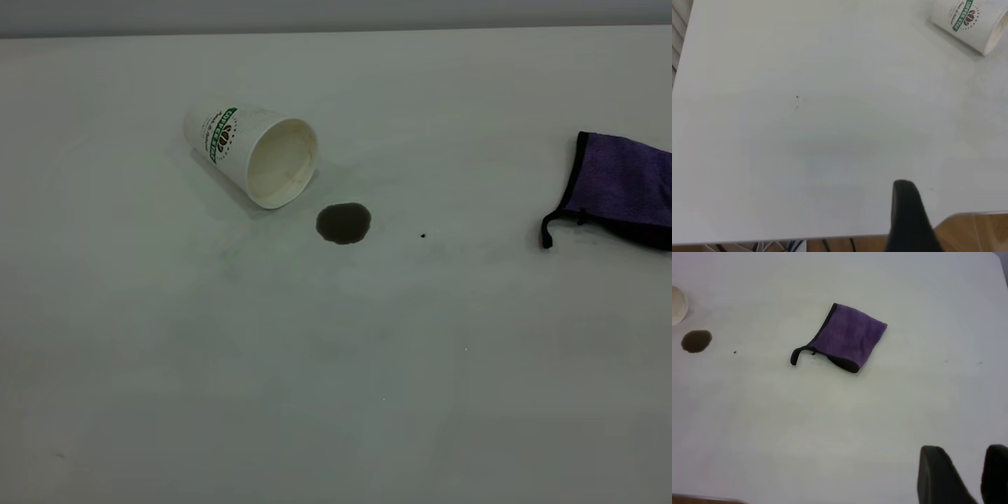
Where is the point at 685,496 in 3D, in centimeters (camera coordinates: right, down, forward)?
(-20.8, 15.9, 44.2)

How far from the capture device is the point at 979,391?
21.08 inches

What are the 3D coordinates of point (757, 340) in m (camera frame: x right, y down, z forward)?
(-0.143, -0.072, 0.573)

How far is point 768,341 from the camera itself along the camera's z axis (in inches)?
22.52

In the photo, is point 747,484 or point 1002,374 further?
point 1002,374

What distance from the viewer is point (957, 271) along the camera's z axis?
0.67 m

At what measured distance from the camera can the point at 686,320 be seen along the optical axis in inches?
23.24

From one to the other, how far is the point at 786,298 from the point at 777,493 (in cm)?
36.3

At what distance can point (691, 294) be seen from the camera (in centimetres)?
62.2

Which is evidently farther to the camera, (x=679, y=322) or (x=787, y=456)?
(x=679, y=322)

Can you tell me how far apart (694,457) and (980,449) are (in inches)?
16.68

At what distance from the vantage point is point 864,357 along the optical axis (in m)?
0.56

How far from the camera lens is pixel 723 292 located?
625 mm

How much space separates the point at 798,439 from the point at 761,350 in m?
0.18

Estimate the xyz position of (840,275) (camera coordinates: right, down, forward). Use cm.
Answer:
(0.6, -21.7, 65.9)

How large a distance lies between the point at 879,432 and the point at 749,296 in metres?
0.36

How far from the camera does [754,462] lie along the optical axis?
1.531 feet

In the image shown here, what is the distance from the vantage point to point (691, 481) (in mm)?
451

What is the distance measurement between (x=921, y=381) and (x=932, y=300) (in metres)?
0.19

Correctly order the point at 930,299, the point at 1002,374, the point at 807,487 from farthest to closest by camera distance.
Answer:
the point at 930,299 → the point at 1002,374 → the point at 807,487

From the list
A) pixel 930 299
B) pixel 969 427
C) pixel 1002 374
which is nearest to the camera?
pixel 969 427

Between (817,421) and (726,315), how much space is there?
0.895 ft

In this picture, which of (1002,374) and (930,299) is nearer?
(1002,374)
